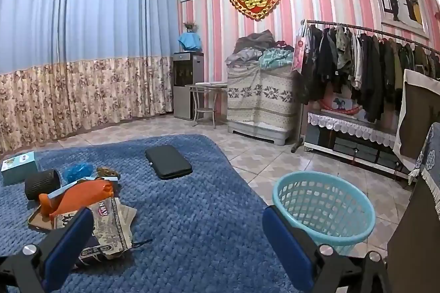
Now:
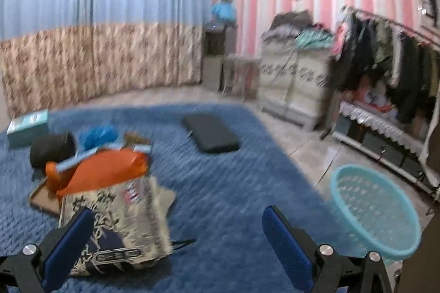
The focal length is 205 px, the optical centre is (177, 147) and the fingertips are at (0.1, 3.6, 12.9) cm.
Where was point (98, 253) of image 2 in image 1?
[82, 250]
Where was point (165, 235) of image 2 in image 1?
[127, 235]
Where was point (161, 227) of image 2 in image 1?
[124, 230]
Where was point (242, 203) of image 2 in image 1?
[190, 213]
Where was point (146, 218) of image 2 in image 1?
[113, 224]
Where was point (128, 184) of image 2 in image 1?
[100, 203]
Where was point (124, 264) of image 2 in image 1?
[100, 256]
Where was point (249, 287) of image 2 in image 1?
[194, 272]
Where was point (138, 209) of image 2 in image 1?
[108, 220]
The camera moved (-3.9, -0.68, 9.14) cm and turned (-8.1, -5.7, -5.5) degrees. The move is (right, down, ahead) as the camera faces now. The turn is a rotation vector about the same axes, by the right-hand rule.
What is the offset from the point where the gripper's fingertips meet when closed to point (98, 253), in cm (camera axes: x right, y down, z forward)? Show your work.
In image 1: (82, 250)
Lens distortion: too large to triangulate
Depth ≈ 17.0 cm
Right of the camera ≈ -7.7 cm
Down from the camera ≈ 10.4 cm
Offset = (right, down, depth) - fingertips = (-7.7, 10.4, 17.0) - (0.1, 3.6, 12.9) = (-7.8, 6.8, 4.1) cm
Between the fingers? no
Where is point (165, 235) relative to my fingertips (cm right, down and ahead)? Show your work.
In image 1: (127, 235)
Lens distortion: too large to triangulate
Depth ≈ 18.5 cm
Right of the camera ≈ -1.1 cm
Down from the camera ≈ 8.6 cm
Offset = (right, down, depth) - fingertips = (-1.1, 8.6, 18.5) - (0.1, 3.6, 12.9) = (-1.2, 5.0, 5.6) cm
Between the fingers? no
